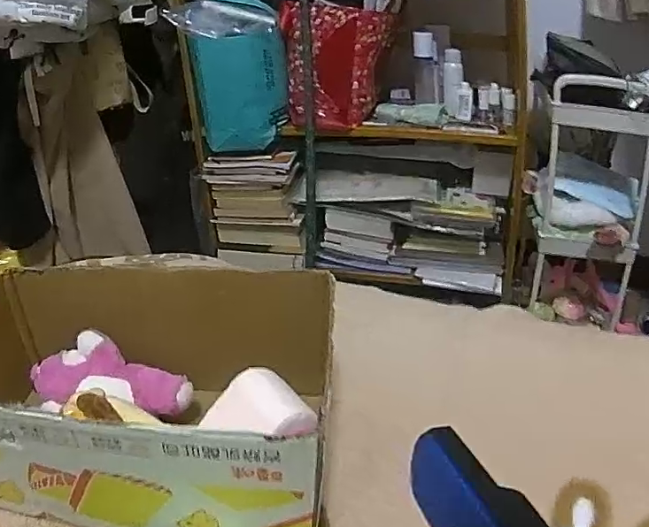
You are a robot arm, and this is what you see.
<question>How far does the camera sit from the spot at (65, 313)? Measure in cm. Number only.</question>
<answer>37.5</answer>
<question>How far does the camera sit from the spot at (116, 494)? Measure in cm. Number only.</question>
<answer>26.3</answer>
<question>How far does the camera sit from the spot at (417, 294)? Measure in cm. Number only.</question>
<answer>122.7</answer>
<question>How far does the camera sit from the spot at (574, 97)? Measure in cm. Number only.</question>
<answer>80.3</answer>
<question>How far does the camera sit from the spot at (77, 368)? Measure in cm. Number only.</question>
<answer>34.9</answer>
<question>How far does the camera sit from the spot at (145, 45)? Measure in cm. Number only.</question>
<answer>116.0</answer>
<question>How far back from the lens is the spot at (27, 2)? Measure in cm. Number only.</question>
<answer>70.0</answer>
